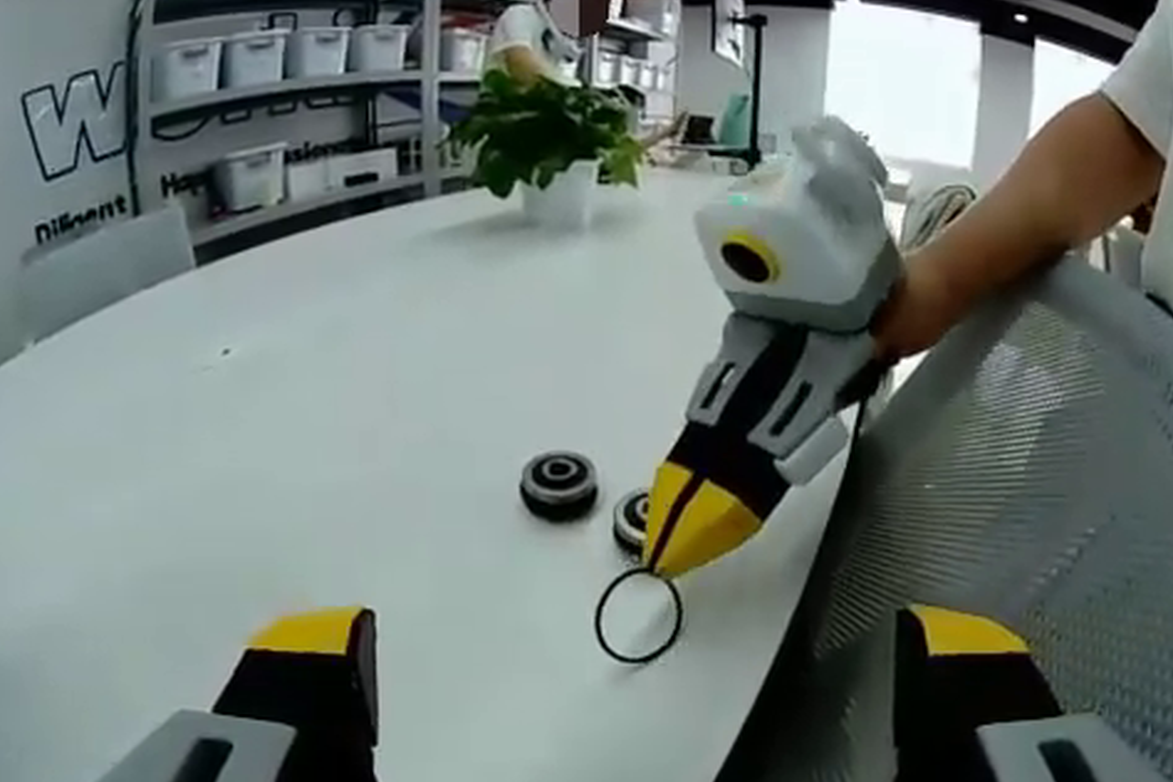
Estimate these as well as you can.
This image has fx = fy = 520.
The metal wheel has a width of 0.043 metres.
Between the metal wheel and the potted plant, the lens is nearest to the metal wheel.
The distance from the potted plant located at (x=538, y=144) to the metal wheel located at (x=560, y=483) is 0.736 metres.
